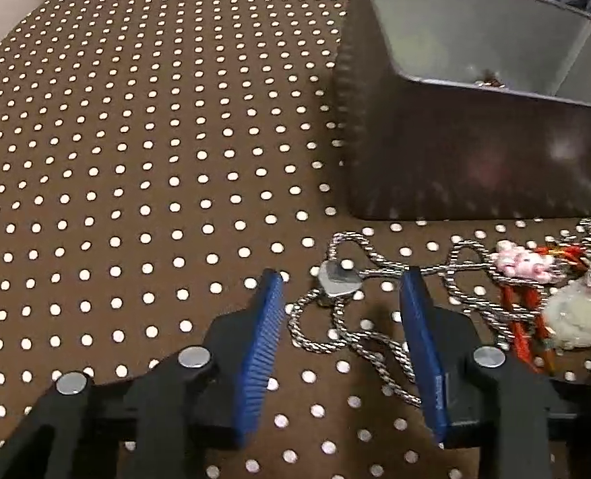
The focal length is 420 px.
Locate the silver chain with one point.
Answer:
(339, 319)

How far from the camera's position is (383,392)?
0.411ft

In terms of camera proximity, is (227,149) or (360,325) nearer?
(360,325)

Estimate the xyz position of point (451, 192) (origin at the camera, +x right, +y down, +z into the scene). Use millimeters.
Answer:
(58, -17, 147)

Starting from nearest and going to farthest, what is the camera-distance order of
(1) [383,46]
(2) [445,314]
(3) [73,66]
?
(2) [445,314] → (1) [383,46] → (3) [73,66]

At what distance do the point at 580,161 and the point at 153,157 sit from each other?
17.5 cm

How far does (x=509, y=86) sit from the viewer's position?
213 mm

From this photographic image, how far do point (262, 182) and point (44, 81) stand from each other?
13.9cm

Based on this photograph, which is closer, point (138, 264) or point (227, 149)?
point (138, 264)

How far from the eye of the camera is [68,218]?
0.478 feet

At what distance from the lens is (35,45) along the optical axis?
0.660 ft

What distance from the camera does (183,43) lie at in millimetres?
211

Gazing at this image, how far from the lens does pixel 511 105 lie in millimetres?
110

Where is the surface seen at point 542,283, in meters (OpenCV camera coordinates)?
(0.093, 0.020, 0.139)

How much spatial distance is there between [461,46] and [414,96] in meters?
0.12

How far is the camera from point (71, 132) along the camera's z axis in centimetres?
16.8

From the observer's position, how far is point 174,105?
18.4 cm

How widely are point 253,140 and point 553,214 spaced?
141 mm
